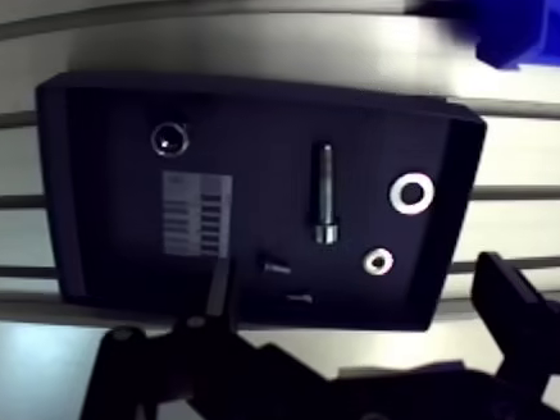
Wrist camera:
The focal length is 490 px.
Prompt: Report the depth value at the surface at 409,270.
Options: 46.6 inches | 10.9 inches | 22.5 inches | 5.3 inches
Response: 10.9 inches

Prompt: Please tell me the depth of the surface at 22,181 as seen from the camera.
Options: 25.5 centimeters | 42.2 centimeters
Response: 25.5 centimeters

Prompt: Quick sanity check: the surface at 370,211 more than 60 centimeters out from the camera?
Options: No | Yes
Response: No

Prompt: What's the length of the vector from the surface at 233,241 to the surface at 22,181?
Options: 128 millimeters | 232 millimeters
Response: 128 millimeters

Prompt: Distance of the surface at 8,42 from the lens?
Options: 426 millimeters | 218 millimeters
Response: 218 millimeters

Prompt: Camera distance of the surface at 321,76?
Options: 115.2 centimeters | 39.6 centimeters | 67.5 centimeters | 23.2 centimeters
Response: 23.2 centimeters

